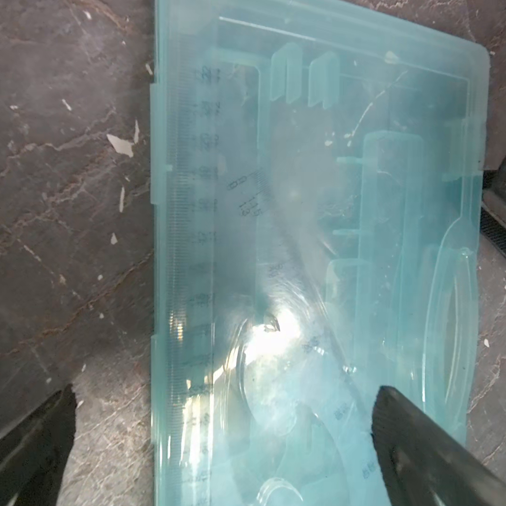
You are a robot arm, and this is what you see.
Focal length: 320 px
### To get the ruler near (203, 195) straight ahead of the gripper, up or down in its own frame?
up

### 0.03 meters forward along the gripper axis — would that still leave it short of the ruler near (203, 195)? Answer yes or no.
yes

